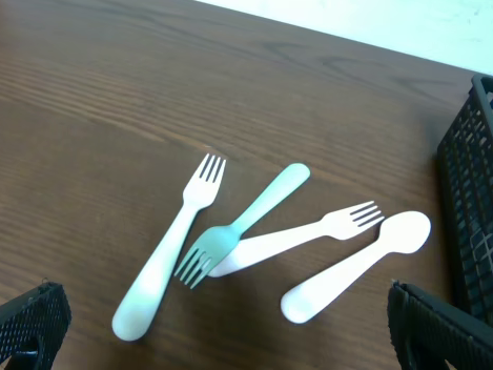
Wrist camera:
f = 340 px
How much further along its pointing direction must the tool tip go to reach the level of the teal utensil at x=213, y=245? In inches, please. 5.1 in
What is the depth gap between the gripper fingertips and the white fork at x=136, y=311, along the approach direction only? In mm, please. 84 mm
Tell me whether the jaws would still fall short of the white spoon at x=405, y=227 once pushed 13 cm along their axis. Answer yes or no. yes
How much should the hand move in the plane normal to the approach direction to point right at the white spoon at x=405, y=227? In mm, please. right 154 mm; down 89 mm
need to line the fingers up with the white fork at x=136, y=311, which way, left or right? left
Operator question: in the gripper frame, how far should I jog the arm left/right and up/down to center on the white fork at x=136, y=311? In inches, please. left 2.1 in; down 3.7 in
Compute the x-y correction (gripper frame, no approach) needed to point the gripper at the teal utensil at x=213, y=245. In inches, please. left 0.3 in; down 3.1 in
